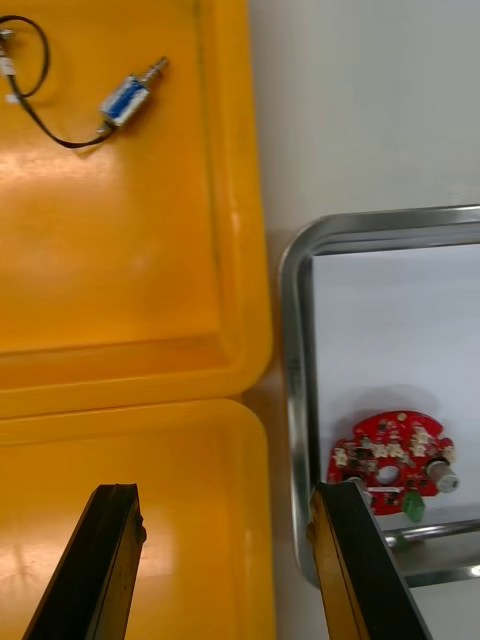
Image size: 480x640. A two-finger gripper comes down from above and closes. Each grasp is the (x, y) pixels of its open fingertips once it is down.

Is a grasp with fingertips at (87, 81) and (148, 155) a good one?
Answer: Yes

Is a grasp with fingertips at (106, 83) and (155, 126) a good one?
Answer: Yes

